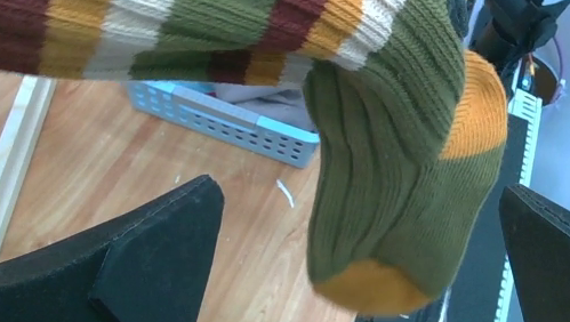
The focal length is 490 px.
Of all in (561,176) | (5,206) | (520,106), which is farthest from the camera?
(520,106)

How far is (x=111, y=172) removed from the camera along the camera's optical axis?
0.501 metres

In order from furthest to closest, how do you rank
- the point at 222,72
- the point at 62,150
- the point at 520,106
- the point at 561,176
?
1. the point at 520,106
2. the point at 561,176
3. the point at 62,150
4. the point at 222,72

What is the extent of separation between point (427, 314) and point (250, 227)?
0.191 meters

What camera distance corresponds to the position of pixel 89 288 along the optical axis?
0.087m

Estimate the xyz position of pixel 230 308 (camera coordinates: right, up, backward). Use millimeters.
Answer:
(-46, -130, -456)

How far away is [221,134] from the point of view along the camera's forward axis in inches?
20.06

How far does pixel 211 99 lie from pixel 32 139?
0.175 metres

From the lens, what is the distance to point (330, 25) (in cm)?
10.1

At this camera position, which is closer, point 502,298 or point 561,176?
point 502,298

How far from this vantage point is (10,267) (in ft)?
0.294

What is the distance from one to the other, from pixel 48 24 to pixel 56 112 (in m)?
0.464

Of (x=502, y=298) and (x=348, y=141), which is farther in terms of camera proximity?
(x=502, y=298)

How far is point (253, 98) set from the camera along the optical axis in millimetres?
501

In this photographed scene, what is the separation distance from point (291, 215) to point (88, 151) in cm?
20.6

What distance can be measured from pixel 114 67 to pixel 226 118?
354 mm

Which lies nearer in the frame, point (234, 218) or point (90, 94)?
point (234, 218)

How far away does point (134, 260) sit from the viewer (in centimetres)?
10.2

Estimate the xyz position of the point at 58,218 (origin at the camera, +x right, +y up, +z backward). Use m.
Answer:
(-0.198, -0.050, -0.475)

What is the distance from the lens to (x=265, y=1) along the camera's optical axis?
97mm

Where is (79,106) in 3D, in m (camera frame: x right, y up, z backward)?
(-0.204, 0.056, -0.529)

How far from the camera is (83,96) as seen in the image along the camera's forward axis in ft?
1.757

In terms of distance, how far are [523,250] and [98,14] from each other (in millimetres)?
111
